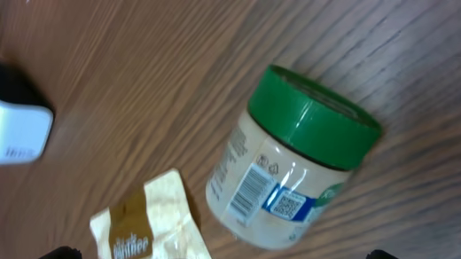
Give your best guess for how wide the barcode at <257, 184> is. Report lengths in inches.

0.5 inches

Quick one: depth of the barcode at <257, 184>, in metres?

0.141 metres

